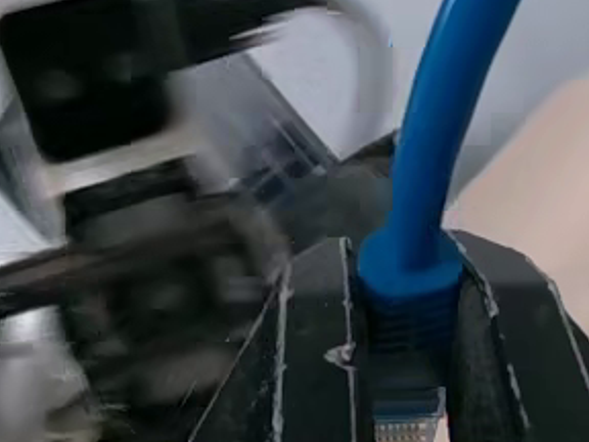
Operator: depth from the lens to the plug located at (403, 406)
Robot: About 8.9 centimetres
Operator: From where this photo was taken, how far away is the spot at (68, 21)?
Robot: About 19.6 centimetres
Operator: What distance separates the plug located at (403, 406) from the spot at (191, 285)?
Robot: About 10.5 centimetres
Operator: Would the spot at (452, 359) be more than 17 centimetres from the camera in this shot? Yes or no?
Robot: No
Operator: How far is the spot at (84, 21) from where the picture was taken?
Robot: About 19.7 centimetres
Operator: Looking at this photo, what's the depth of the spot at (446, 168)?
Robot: About 7.6 centimetres
